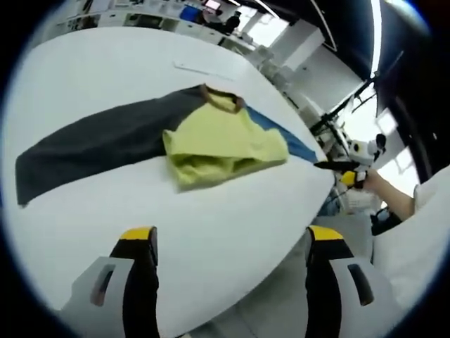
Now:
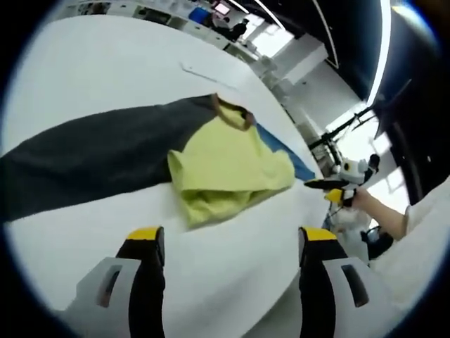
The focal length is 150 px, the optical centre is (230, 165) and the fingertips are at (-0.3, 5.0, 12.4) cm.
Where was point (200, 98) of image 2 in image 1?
[191, 89]
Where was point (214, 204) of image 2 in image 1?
[200, 168]
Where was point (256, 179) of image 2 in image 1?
[241, 149]
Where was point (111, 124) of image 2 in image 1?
[116, 116]
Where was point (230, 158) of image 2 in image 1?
[219, 135]
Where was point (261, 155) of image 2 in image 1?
[251, 132]
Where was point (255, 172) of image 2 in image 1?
[241, 144]
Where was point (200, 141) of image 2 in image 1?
[191, 122]
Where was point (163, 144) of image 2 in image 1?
[158, 127]
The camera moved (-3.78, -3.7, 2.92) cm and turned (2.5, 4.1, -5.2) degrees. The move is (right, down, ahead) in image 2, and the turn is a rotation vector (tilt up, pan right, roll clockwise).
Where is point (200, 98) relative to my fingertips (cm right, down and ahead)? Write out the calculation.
Same point in image 1: (191, 89)
Lens distortion: too large to triangulate
Depth ≈ 27.9 cm
Right of the camera ≈ -6.1 cm
Down from the camera ≈ -13.5 cm
From the fingertips = (right, down, depth) − fingertips = (-6.1, -13.5, 27.9) − (-0.3, 5.0, 12.4) = (-5.8, -18.5, 15.5) cm
Would the fingertips close on that exact spot? no
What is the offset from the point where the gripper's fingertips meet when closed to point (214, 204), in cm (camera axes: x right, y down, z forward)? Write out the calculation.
Same point in image 1: (200, 168)
Lens distortion: small
Corrected for the turn = (200, 168) rotated by (-2.5, -4.1, 5.2) degrees = (188, 171)
Disparity in y = 171 − 204 = -33 px
Pixels from centre = 171 − 165 = 6 px
Depth = (focal length × move down − pixels from centre × move ahead) ÷ disparity = (150 × (-3.7) − 6 × 2.92) ÷ (-33) = (-555 − 17.52) ÷ (-33) = -572.52 ÷ (-33) = 17.3 cm
Right of the camera = (x − centre x) × depth ÷ focal length = (214 − 230) × 17.3 ÷ 150 = -1.8 cm
Down from the camera = (y − centre y) × depth ÷ focal length = (204 − 165) × 17.3 ÷ 150 = 4.5 cm
From the fingertips = (right, down, depth) − fingertips = (-1.8, 4.5, 17.3) − (-0.3, 5.0, 12.4) = (-1.5, -0.5, 4.9) cm
Would the fingertips close on that exact spot? no
